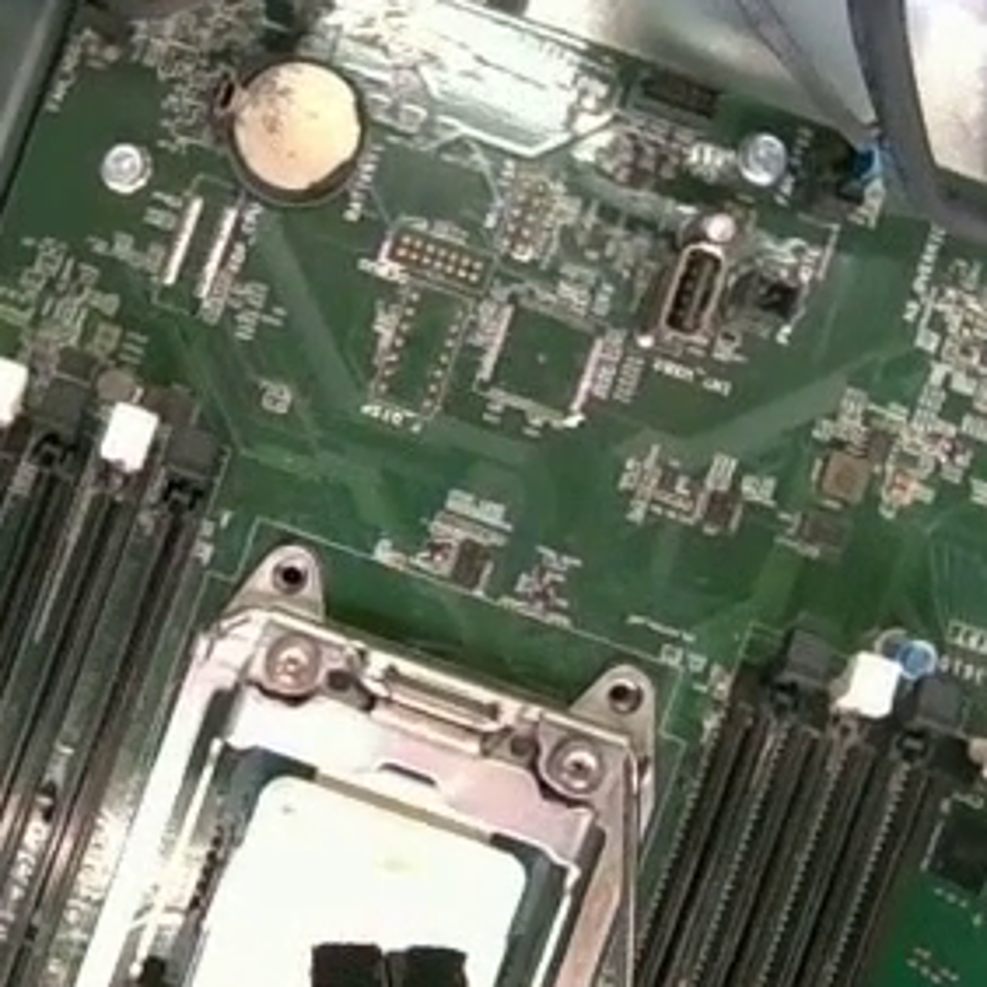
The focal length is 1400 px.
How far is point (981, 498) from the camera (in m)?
0.219
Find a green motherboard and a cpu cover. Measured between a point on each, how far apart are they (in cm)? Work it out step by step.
Green motherboard: pixel (596, 421), depth ≈ 22.0 cm
Cpu cover: pixel (428, 698), depth ≈ 21.2 cm
Offset across the image ≈ 5.0 cm
Depth offset = 22.0 − 21.2 = 0.8 cm
Distance = √(offset across the image² + depth offset²) = √(5.0² + 0.8²) = 5.1 cm
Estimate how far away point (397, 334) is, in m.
0.220
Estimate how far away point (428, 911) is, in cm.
20.9
